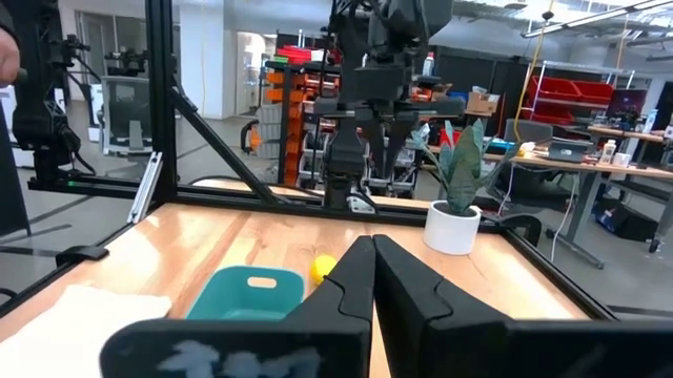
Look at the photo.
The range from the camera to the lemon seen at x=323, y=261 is 47.1 centimetres.
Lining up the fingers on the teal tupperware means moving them 13.5 centimetres to the left and 19.8 centimetres down.
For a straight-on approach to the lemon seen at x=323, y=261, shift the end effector 3.2 centimetres to the left and 20.2 centimetres down.
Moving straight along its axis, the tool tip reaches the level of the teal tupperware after 22.3 centimetres.
